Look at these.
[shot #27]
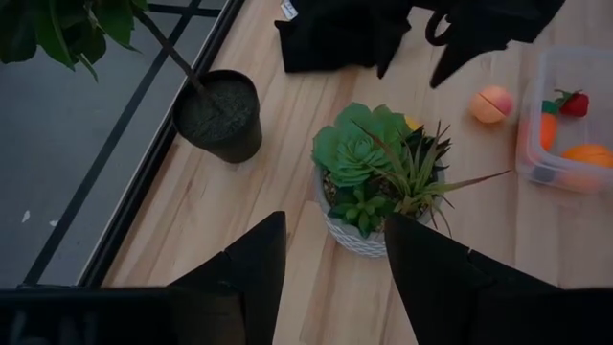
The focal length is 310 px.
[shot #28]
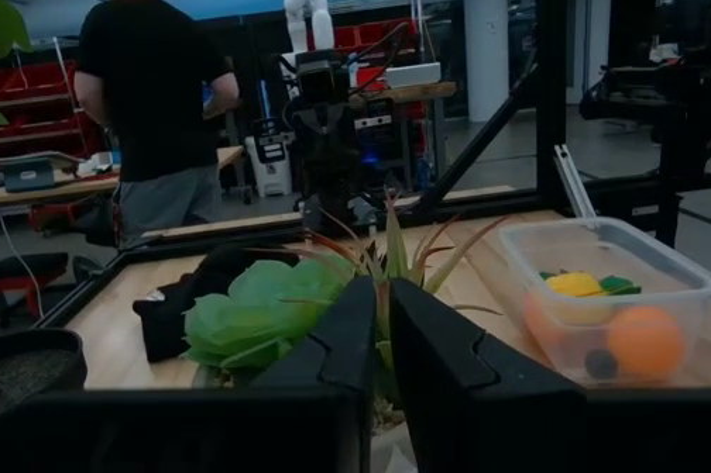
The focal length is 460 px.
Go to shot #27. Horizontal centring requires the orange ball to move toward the left.
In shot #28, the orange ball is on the right.
